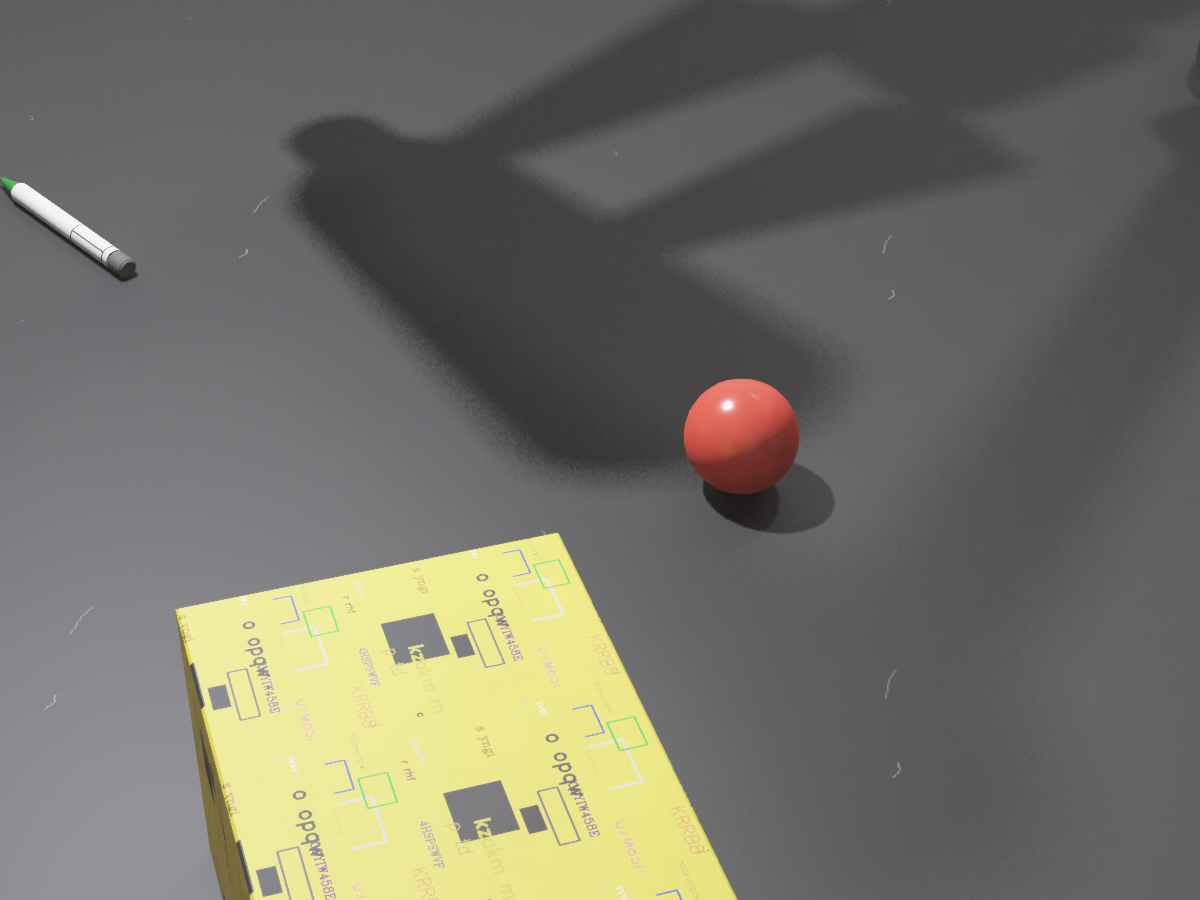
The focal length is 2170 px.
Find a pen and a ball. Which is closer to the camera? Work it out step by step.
Pen: at (71, 228), depth ≈ 94.0 cm
Ball: at (741, 436), depth ≈ 78.4 cm
Comparison: 78.4 < 94.0
Answer: ball
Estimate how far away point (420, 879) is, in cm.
53.2
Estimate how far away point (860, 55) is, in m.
1.094
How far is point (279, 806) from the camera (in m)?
0.551
